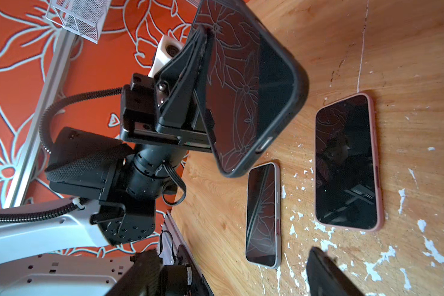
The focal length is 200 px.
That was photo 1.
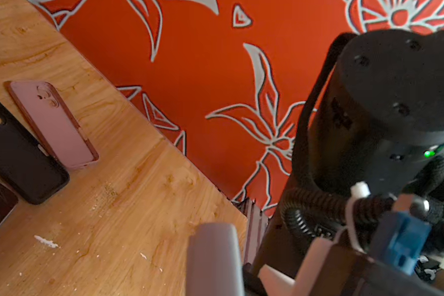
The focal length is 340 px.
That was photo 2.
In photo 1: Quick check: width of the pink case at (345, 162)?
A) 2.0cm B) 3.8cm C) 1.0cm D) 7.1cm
D) 7.1cm
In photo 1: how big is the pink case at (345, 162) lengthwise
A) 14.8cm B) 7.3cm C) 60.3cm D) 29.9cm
A) 14.8cm
